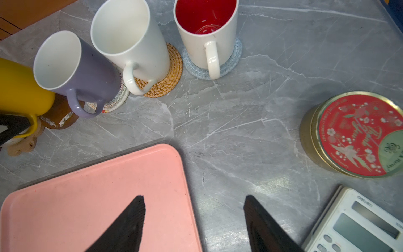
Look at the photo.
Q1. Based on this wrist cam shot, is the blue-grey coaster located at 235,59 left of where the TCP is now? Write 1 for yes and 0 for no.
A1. 0

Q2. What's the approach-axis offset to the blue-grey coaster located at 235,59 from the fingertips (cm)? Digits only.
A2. 19.9

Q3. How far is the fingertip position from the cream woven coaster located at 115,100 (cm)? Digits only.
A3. 25.8

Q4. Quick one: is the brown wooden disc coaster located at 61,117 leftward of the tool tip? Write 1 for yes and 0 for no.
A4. 1

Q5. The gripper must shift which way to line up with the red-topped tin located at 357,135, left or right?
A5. right

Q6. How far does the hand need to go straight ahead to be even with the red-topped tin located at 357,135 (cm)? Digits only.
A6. 7.9

